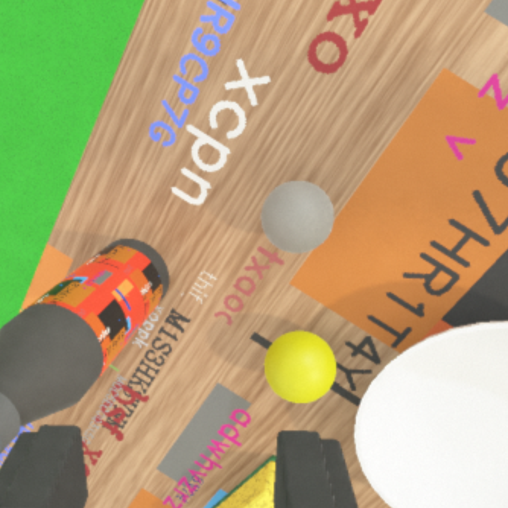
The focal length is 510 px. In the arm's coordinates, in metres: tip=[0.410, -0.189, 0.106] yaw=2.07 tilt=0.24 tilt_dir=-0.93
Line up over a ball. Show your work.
Ball: at (297, 216)
Where the gripper would land: (290, 218)
Gap right in the image ≈ 0.003 m
Gap up in the image ≈ 0.002 m
Image right, in the arm's axes = (cos(yaw), sin(yaw)) = (cos(2.07), sin(2.07)) = (-0.479, 0.878)
Image up, in the arm's axes = (-sin(yaw), cos(yaw)) = (-0.878, -0.479)
Move = gap right * image right + gap up * image up = 0.003 * (-0.479, 0.878) + 0.002 * (-0.878, -0.479) = (-0.003, 0.002) m
Goal = tip + move = (0.410, -0.189) + (-0.003, 0.002) = (0.407, -0.187) m
Length of the move = sqrt((-0.003)^2 + 0.002^2) = 0.004 m
Lined up before moving (within 0.02 m)? 0.004 < 0.02, so yes
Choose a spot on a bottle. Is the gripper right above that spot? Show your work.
Bottle: at (57, 349)
Where the gripper would land: (290, 218)
Gap right in the image ≈ -0.096 m
Gap up in the image ≈ -0.048 m
Image right, in the arm's axes = (cos(yaw), sin(yaw)) = (cos(2.07), sin(2.07)) = (-0.479, 0.878)
Image up, in the arm's axes = (-sin(yaw), cos(yaw)) = (-0.878, -0.479)
Move = gap right * image right + gap up * image up = -0.096 * (-0.479, 0.878) + (-0.048) * (-0.878, -0.479) = (0.088, -0.061) m
Goal = tip + move = (0.410, -0.189) + (0.088, -0.061) = (0.498, -0.250) m
Length of the move = sqrt(0.088^2 + (-0.061)^2) = 0.107 m
Lined up (within 0.02 m)? 0.107 >= 0.02, so no
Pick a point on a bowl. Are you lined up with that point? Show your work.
Bowl: at (495, 435)
Where the gripper would land: (290, 218)
Gap right in the image ≈ 0.140 m
Gap up in the image ≈ -0.147 m
Image right, in the arm's axes = (cos(yaw), sin(yaw)) = (cos(2.07), sin(2.07)) = (-0.479, 0.878)
Image up, in the arm's axes = (-sin(yaw), cos(yaw)) = (-0.878, -0.479)
Move = gap right * image right + gap up * image up = 0.140 * (-0.479, 0.878) + (-0.147) * (-0.878, -0.479) = (0.062, 0.193) m
Goal = tip + move = (0.410, -0.189) + (0.062, 0.193) = (0.472, 0.004) m
Length of the move = sqrt(0.062^2 + 0.193^2) = 0.203 m
Lined up (within 0.02 m)? 0.203 >= 0.02, so no
